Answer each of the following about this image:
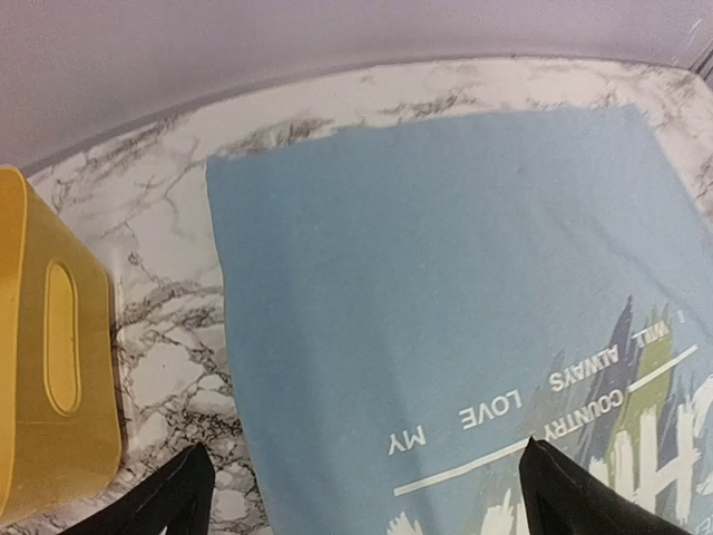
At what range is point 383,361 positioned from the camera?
9.16 inches

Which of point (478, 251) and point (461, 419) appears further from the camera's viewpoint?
point (478, 251)

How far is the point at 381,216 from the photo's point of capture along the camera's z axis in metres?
0.27

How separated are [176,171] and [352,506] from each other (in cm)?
29.0

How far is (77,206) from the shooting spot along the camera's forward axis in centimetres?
27.5

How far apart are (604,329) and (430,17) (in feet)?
1.10

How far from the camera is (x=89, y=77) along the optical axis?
0.26 m

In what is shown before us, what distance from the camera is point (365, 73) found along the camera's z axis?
338 millimetres

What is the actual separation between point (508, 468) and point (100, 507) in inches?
11.11

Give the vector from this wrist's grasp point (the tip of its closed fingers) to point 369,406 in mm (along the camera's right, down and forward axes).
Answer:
(3, 27, 129)

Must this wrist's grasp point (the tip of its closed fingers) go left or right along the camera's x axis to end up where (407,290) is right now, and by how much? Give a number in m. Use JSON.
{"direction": "right", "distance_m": 0.028}

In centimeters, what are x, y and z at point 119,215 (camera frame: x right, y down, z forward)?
(-20.7, -5.0, 27.1)

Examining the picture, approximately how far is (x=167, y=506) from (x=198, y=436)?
0.16 m

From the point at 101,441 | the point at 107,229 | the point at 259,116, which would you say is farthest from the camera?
the point at 259,116

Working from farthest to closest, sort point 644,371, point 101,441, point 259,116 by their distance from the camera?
point 259,116 > point 644,371 > point 101,441

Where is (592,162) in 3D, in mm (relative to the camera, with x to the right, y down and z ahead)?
(220, -109, 306)

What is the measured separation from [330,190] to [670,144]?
1.349ft

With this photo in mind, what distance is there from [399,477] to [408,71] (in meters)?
0.36

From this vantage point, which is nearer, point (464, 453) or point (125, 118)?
point (464, 453)

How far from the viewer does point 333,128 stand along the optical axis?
0.31 meters

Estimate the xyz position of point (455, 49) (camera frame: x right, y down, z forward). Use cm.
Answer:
(10.2, -25.2, 36.1)

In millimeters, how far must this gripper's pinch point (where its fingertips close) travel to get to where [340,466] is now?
131

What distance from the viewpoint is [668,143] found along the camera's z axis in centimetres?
33.2

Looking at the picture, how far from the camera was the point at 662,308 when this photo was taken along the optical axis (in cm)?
25.1

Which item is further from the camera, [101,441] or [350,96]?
[350,96]

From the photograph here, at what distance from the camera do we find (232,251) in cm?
25.9

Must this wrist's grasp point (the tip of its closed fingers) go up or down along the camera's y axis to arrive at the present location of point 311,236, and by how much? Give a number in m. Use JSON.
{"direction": "up", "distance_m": 0.080}
